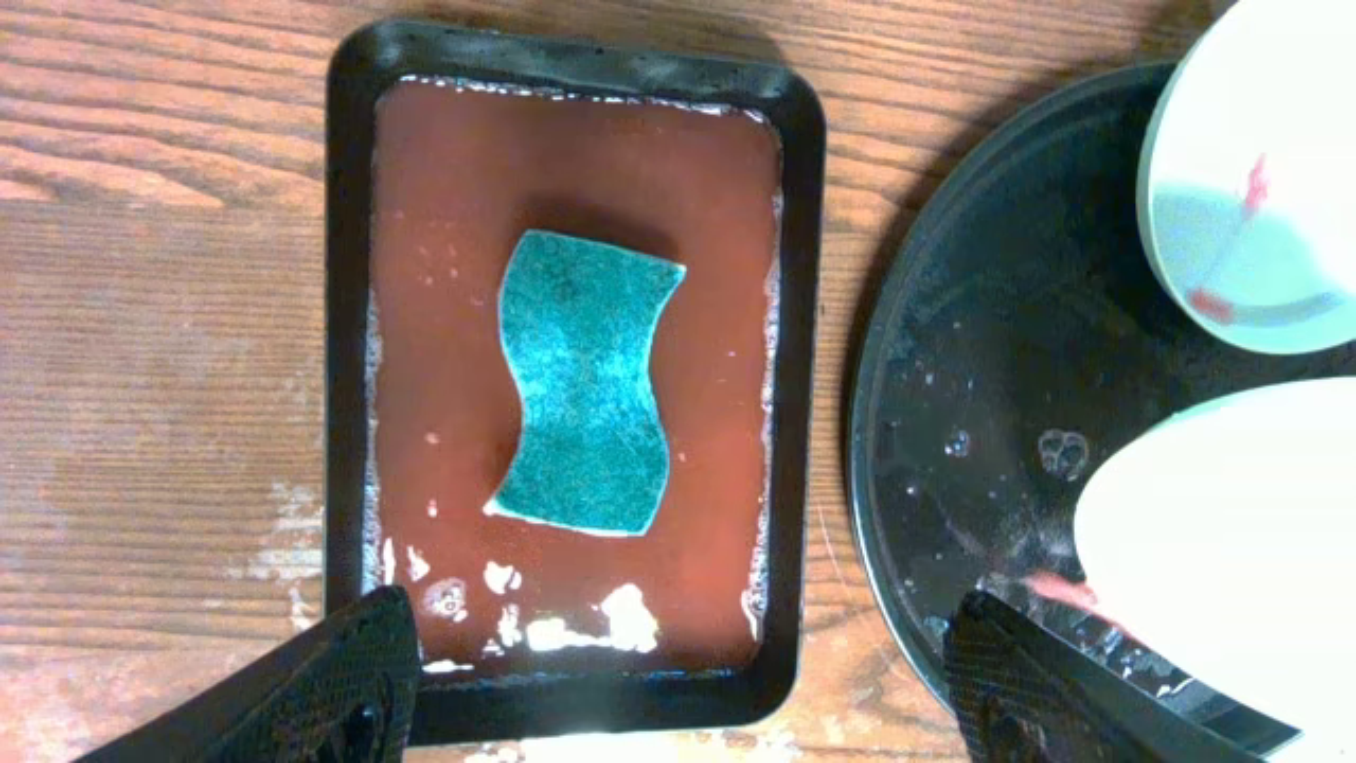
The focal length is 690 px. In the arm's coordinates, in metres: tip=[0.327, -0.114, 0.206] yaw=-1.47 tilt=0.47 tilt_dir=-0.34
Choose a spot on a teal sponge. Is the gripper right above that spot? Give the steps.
Teal sponge: pixel (587, 382)
Where the gripper would land: (581, 442)
Gap right in the image ~ 0.002 m
Gap up in the image ~ 0.026 m
Image right, in the arm's axes = (cos(yaw), sin(yaw)) = (cos(-1.47), sin(-1.47)) = (0.101, -0.995)
Image up, in the arm's axes = (-sin(yaw), cos(yaw)) = (0.995, 0.101)
Move = gap right * image right + gap up * image up = 0.002 * (0.101, -0.995) + 0.026 * (0.995, 0.101) = (0.026, 0.001) m
New position = tip + move = (0.327, -0.114) + (0.026, 0.001) = (0.353, -0.113) m
Length of the move = sqrt(0.026**2 + 0.001**2) = 0.026 m
Lined up (within 0.02 m)? 0.026 >= 0.02, so no
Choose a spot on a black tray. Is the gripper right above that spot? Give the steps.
Black tray: pixel (996, 382)
Where the gripper would land: (581, 442)
Gap right in the image ~ 0.198 m
Gap up in the image ~ 0.026 m
Image right, in the arm's axes = (cos(yaw), sin(yaw)) = (cos(-1.47), sin(-1.47)) = (0.101, -0.995)
Image up, in the arm's axes = (-sin(yaw), cos(yaw)) = (0.995, 0.101)
Move = gap right * image right + gap up * image up = 0.198 * (0.101, -0.995) + 0.026 * (0.995, 0.101) = (0.046, -0.194) m
New position = tip + move = (0.327, -0.114) + (0.046, -0.194) = (0.373, -0.308) m
Length of the move = sqrt(0.046**2 + (-0.194)**2) = 0.199 m
Lined up (within 0.02 m)? 0.199 >= 0.02, so no
